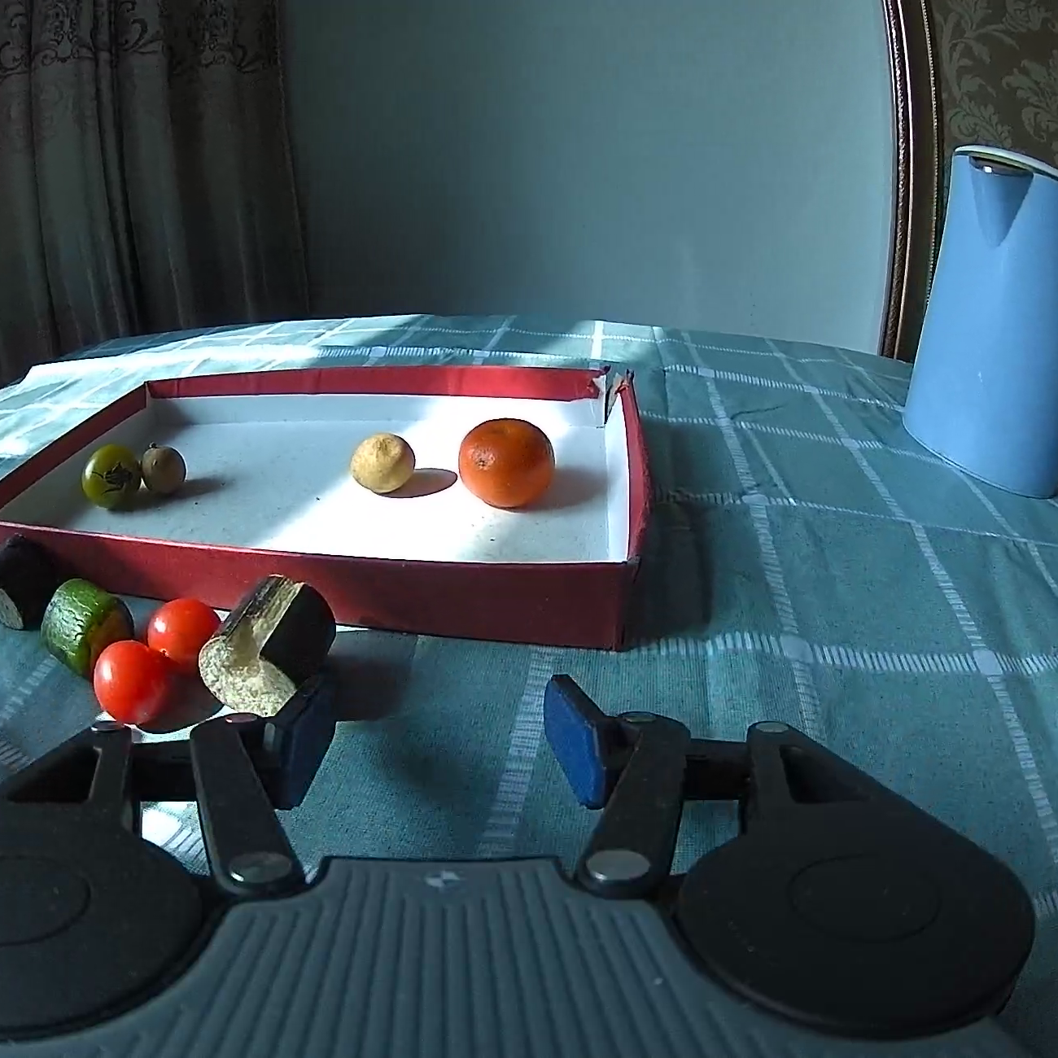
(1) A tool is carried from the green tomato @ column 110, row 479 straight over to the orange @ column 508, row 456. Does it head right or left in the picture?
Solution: right
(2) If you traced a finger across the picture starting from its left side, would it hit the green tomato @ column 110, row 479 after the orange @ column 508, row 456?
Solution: no
